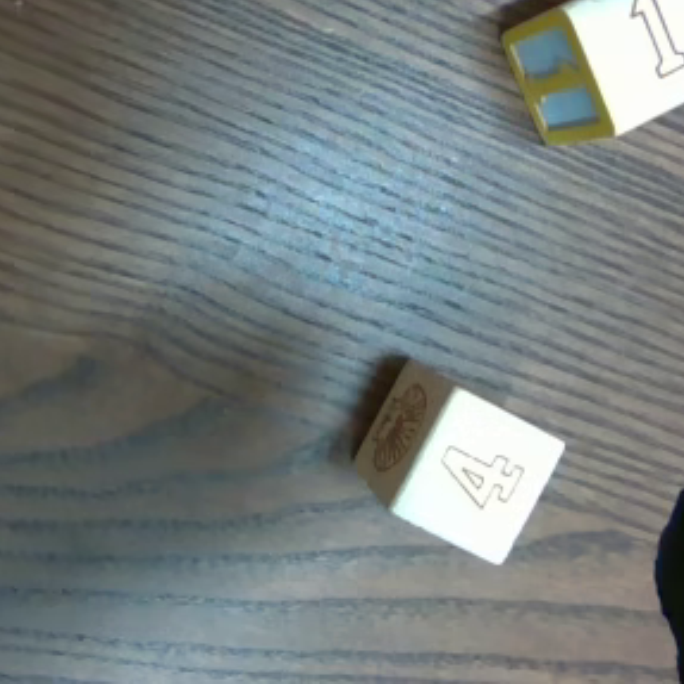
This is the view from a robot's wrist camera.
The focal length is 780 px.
The pale block near x=458, y=461 is roughly 4 centimeters across.
